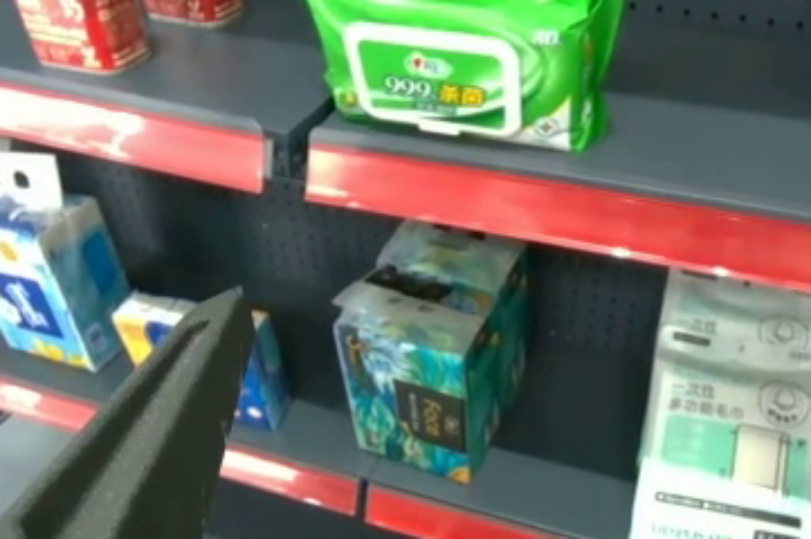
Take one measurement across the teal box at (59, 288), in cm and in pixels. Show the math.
Real span ≈ 20.6 cm
Endpoints: (9, 196), (102, 365)
Apparent span = √((102 - 9)² + (365 - 196)²) = 193 px
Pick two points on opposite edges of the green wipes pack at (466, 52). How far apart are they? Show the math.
Real span ≈ 18.4 cm
Endpoints: (324, 48), (609, 58)
Apparent span = √((609 - 324)² + (58 - 48)²) = 285 px
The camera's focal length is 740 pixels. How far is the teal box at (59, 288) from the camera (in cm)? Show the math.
Depth = focal length · real span / apparent span = 740 · 20.6 / 193 = 79.0 cm
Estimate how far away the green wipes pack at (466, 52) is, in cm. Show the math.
Depth = focal length · real span / apparent span = 740 · 18.4 / 285 = 47.8 cm
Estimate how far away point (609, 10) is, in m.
0.440
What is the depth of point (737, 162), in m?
0.486
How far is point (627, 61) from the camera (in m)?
0.607
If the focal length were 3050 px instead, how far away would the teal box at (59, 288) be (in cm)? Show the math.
Depth = focal length · real span / apparent span = 3050 · 20.6 / 193 = 325.5 cm
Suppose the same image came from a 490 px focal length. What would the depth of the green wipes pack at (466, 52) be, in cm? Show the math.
Depth = focal length · real span / apparent span = 490 · 18.4 / 285 = 31.6 cm
